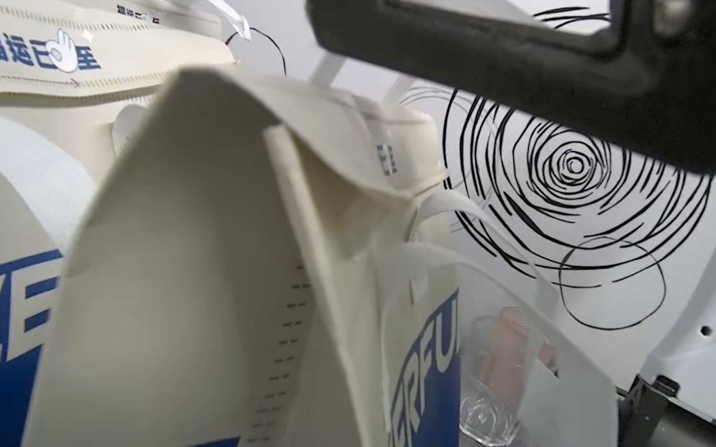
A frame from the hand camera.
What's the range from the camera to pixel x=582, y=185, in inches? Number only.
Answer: 23.6
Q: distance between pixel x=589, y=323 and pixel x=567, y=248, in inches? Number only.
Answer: 3.8
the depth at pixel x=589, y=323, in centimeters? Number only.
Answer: 62.4
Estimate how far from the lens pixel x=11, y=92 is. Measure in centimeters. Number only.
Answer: 16.4
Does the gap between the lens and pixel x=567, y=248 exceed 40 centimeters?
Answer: yes
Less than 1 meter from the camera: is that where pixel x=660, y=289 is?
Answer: yes
